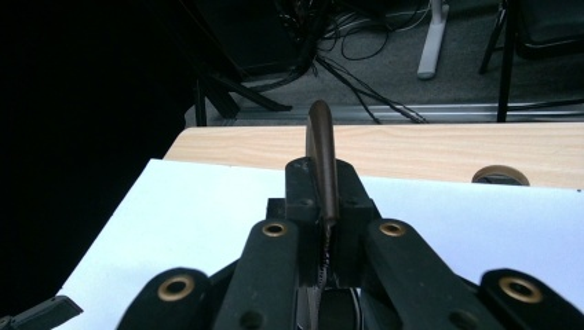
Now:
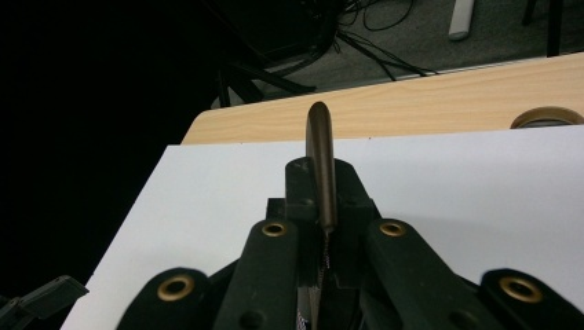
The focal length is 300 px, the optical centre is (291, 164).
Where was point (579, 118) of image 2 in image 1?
[523, 178]
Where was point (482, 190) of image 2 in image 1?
[449, 233]
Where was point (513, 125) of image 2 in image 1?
[473, 178]
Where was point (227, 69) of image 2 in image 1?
[206, 80]
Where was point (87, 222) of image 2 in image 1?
[41, 226]
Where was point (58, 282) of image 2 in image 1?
[55, 302]
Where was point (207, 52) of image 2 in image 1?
[187, 62]
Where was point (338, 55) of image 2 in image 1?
[315, 78]
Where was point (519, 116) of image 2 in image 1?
[479, 170]
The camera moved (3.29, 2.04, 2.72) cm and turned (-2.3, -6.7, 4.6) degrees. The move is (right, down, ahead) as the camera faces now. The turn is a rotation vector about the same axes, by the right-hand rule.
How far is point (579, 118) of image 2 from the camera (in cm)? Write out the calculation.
Match in image 1: (523, 178)
Lens distortion: small
Without the rotation = (523, 178) rotated by (2.3, 6.7, -4.6) degrees = (585, 145)
Parallax in y = 145 - 118 = 27 px
Pixels from centre = 145 - 164 = -19 px
Depth = (focal length * move down - pixels from centre * move ahead) / parallax = (300 * 2.04 - (-19) * 2.72) / 27 = (612 - (-51.68)) / 27 = 663.68 / 27 = 24.6 cm
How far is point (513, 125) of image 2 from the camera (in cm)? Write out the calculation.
Match in image 1: (473, 178)
Lens distortion: small
Without the rotation = (473, 178) rotated by (2.3, 6.7, -4.6) degrees = (525, 149)
Parallax in y = 149 - 125 = 24 px
Pixels from centre = 149 - 164 = -15 px
Depth = (focal length * move down - pixels from centre * move ahead) / parallax = (300 * 2.04 - (-15) * 2.72) / 24 = (612 - (-40.8)) / 24 = 652.8 / 24 = 27.2 cm
